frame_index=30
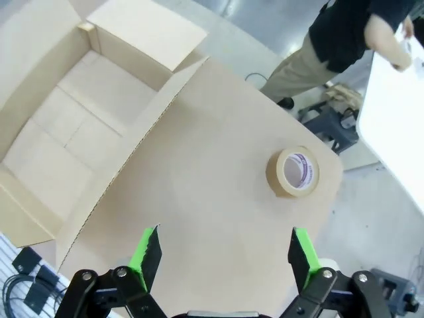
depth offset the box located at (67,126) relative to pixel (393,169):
-22.6 cm.
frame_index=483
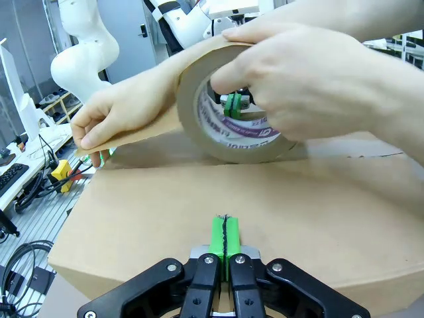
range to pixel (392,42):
217.7 cm.
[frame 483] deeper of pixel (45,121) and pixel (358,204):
Pixel (45,121).
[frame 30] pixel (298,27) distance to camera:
183.6 cm.
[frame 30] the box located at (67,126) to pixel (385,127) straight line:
96.1 cm.
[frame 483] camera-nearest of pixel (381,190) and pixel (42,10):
Pixel (381,190).
